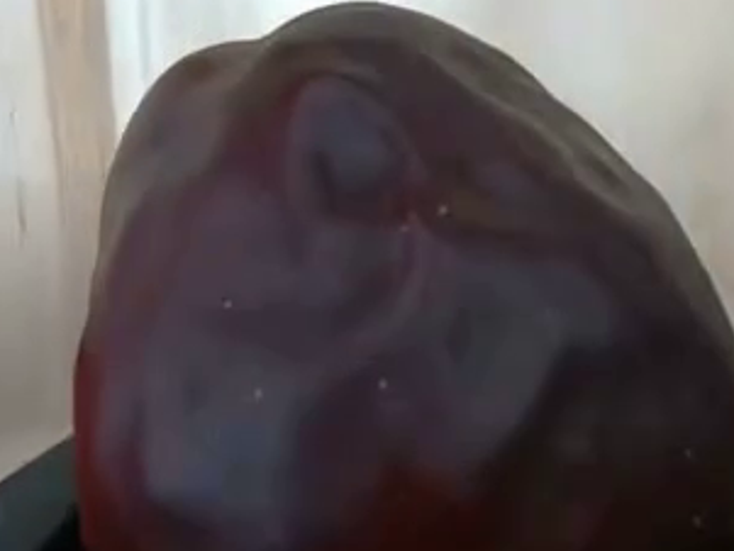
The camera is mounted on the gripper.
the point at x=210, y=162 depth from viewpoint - 6.8 cm
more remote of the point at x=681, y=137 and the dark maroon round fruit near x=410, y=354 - the point at x=681, y=137
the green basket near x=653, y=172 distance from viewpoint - no green basket visible
